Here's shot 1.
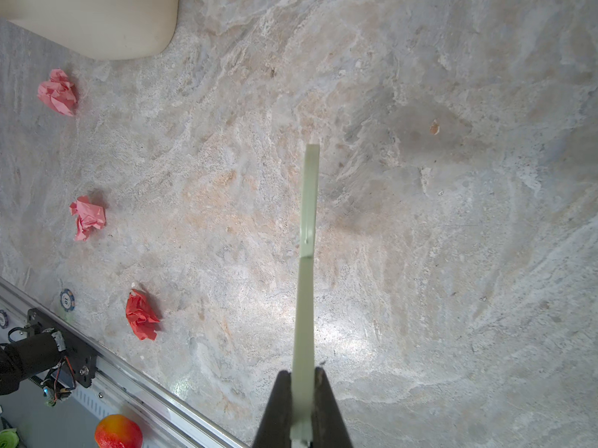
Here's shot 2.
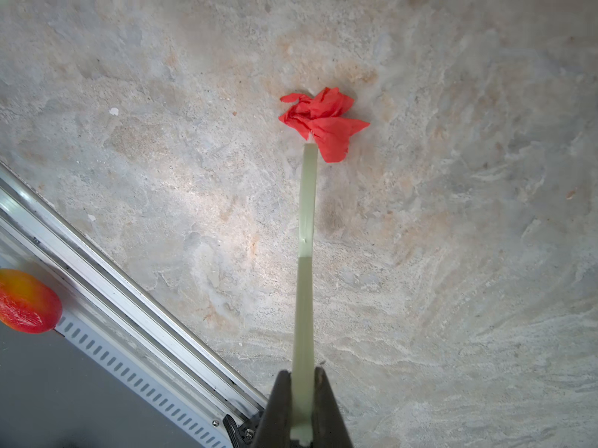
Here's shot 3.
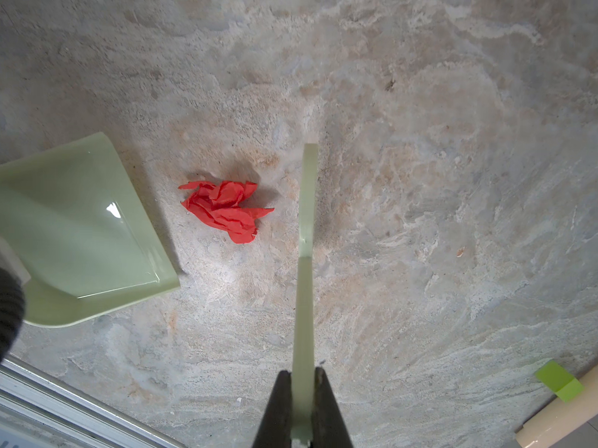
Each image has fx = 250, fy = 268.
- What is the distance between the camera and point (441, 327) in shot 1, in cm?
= 23.5
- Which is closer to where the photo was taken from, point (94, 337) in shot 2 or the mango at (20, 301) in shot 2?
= mango at (20, 301) in shot 2
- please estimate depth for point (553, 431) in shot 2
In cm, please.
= 32.1
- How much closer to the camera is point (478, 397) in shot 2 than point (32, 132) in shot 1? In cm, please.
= 15.0
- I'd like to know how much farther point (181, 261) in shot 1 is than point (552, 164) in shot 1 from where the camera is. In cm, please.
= 14.2
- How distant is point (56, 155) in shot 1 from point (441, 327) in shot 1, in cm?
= 63.1
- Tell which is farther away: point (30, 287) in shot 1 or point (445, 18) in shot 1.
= point (30, 287) in shot 1
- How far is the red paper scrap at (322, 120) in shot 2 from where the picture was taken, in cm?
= 22.1
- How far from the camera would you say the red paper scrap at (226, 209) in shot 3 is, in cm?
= 20.8
